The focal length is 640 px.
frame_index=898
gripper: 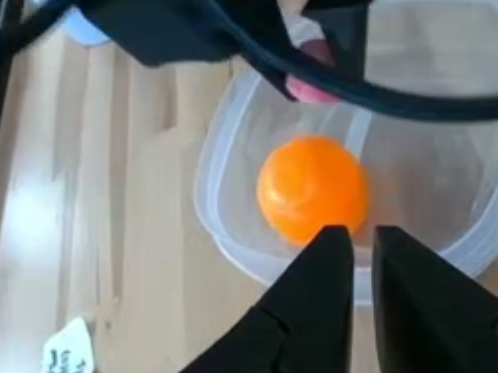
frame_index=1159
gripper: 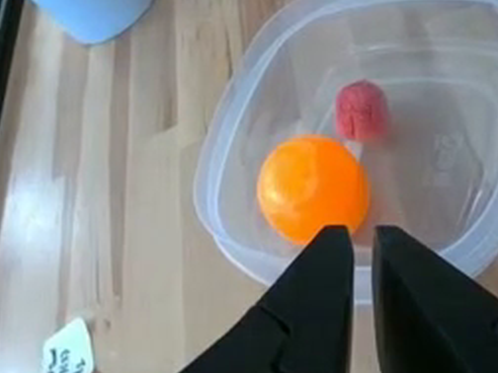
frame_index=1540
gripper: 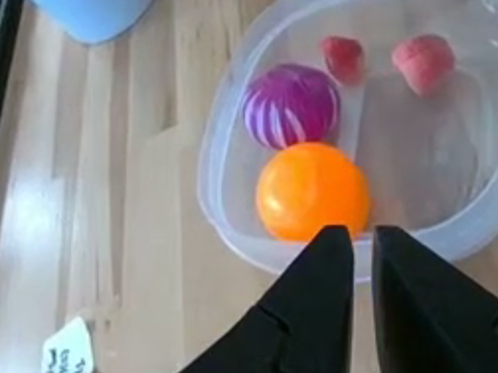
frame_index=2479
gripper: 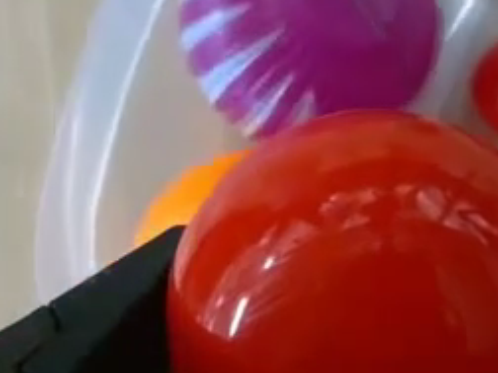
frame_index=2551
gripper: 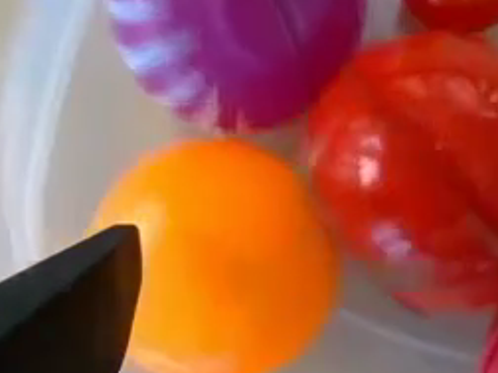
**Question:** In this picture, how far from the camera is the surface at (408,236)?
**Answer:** The surface at (408,236) sits about 0.113m away.

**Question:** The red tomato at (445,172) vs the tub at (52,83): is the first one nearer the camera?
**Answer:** Yep

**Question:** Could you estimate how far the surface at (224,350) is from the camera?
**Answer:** It's about 0.132m away.

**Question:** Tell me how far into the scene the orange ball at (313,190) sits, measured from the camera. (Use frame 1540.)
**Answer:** Looks like 0.293m.

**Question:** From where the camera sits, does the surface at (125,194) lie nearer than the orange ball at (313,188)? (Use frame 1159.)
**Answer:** Nope

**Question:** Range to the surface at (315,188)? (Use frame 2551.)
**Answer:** Roughly 0.124m from the viewpoint.

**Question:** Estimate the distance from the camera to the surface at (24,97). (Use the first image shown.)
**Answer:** 0.561m.

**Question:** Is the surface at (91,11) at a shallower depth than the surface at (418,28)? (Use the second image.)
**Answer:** Nope

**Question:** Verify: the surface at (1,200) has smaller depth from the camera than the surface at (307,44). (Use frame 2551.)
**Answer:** Nope

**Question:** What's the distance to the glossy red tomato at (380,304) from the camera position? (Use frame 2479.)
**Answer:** That's 0.067m.

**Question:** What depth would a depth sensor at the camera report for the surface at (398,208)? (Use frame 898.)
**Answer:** It's roughly 0.310m from the lens.

